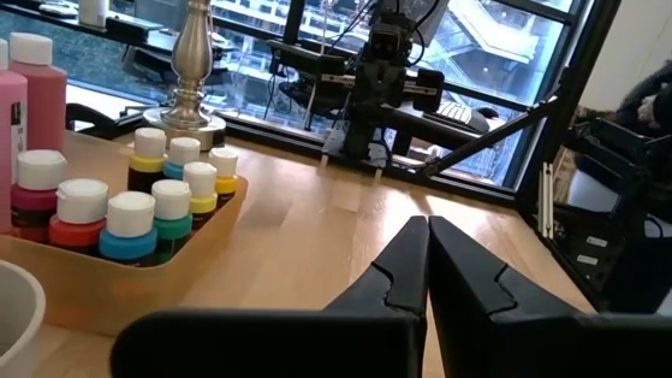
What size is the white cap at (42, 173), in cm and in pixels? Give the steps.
True size ≈ 3.0 cm
Opposite edges: (42, 149), (42, 189)
Size in pixels = 189 - 149 = 40 px
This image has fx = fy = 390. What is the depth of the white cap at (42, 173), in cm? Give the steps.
Distance from the camera = focal length · true size / size in pixels = 390 · 3.0 / 40 = 29.2 cm
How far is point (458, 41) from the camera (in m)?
3.395
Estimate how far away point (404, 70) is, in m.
0.564
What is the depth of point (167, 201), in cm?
28.3
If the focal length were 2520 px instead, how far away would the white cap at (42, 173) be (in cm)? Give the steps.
Distance from the camera = focal length · true size / size in pixels = 2520 · 3.0 / 40 = 189.0 cm
